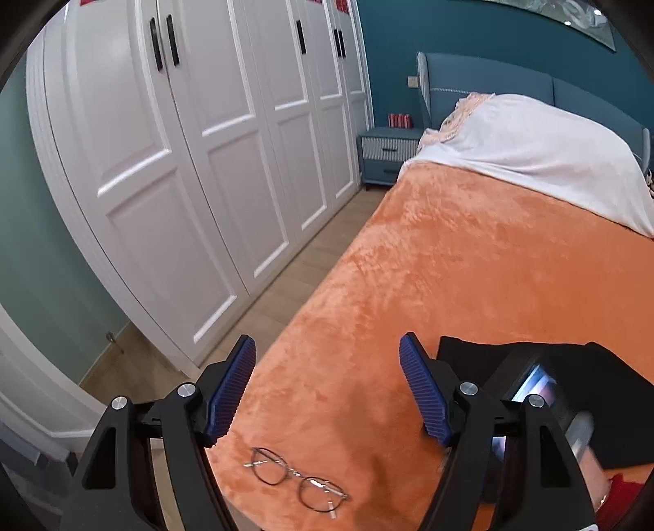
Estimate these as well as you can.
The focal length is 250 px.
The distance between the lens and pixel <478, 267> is 47.7 cm.
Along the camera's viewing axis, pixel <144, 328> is 69.2 cm out.
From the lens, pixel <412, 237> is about 58.1 cm away.
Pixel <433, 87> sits 128.2 cm from the camera.
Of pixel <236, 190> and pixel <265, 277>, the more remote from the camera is pixel <265, 277>.
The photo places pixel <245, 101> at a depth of 81.7 cm.
